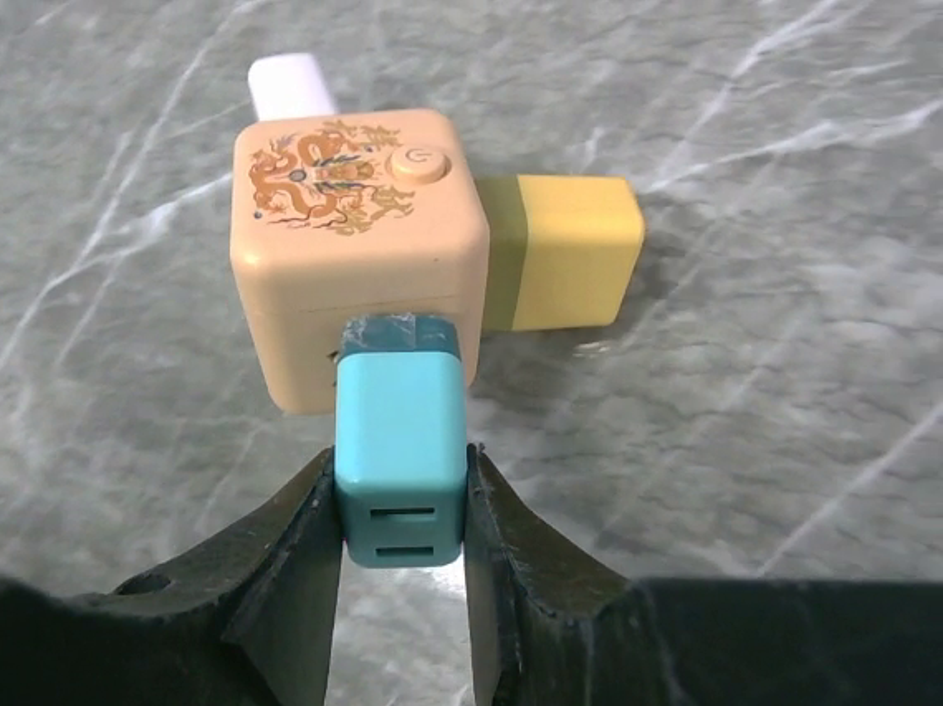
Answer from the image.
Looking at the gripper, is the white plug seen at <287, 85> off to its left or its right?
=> left
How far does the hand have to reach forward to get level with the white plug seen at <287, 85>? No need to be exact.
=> around 11 centimetres
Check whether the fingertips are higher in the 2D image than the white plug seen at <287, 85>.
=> no
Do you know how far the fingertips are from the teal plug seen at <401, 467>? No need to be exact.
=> around 2 centimetres
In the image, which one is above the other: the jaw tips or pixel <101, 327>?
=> pixel <101, 327>
